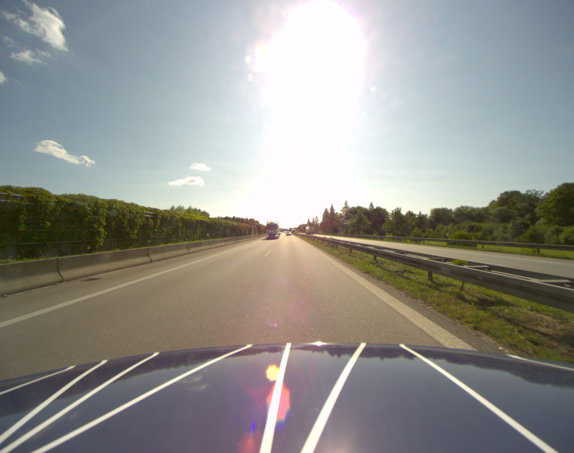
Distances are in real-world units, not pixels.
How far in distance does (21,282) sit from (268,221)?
4230 centimetres

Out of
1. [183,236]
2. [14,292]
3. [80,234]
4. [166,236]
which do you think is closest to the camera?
[14,292]

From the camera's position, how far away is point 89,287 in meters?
7.49

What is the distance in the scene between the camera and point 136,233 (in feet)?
45.9

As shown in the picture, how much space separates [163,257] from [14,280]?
7.48 metres

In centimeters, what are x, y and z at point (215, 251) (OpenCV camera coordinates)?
(-647, 230, 1995)

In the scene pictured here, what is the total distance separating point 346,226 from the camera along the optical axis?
75.1 metres

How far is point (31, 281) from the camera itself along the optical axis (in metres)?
6.90

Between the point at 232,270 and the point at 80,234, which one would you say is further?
the point at 80,234

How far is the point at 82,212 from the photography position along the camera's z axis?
1037 centimetres

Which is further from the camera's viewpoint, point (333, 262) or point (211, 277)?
point (333, 262)

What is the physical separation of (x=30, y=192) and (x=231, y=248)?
1611 cm

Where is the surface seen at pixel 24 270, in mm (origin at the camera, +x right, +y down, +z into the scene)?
(-8021, 1362, 6782)

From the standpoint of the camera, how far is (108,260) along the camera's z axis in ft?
32.4

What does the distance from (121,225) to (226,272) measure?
8.23 m

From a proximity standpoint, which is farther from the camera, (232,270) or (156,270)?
(156,270)

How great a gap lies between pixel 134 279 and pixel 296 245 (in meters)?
16.7

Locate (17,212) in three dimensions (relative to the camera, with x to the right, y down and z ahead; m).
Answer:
(-9.64, -0.50, 8.00)

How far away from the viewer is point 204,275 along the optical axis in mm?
8710

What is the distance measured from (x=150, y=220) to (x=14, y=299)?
32.7 ft

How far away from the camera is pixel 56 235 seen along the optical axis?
953 centimetres

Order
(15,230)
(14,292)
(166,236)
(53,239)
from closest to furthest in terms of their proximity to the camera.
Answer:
(14,292) → (15,230) → (53,239) → (166,236)

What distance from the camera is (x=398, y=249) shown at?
19.2 meters
